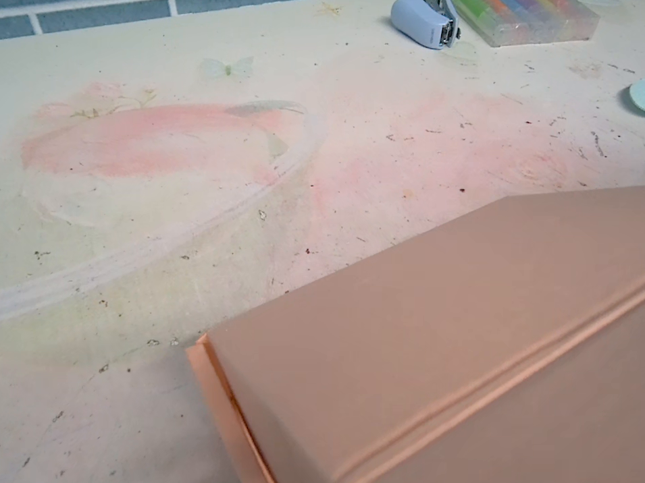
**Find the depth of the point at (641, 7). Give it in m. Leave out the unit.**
0.491

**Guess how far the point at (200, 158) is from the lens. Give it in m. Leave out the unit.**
0.290

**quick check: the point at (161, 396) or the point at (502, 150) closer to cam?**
point at (161, 396)

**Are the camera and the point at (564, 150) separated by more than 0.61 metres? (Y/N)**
N

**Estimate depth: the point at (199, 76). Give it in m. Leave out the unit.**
0.364

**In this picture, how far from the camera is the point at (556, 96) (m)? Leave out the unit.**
0.355

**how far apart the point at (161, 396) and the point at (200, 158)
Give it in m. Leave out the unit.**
0.154

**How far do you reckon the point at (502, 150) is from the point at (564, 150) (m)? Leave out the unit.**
0.043

